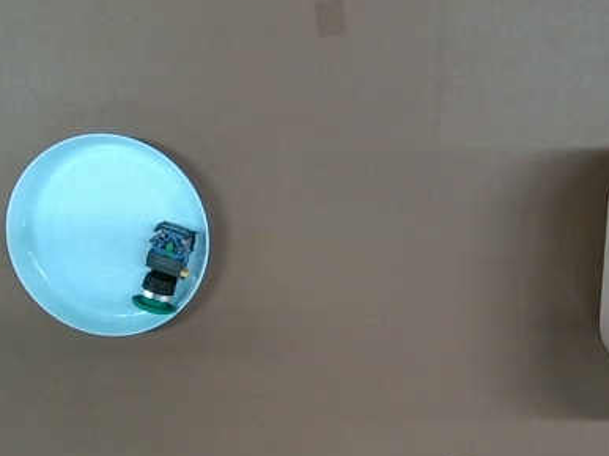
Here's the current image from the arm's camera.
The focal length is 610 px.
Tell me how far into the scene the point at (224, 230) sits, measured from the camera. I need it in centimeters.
Along the camera's viewing axis, the point at (224, 230) is 55.8 centimeters out.

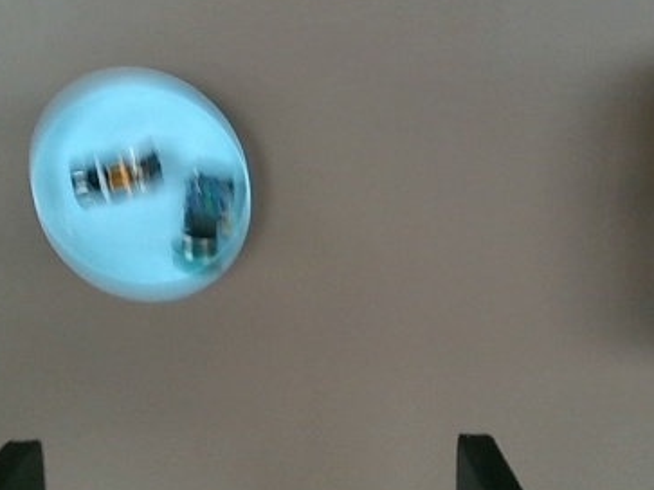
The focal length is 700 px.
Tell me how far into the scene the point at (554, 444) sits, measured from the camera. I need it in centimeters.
Along the camera's viewing axis, the point at (554, 444) is 64.4 centimeters out.

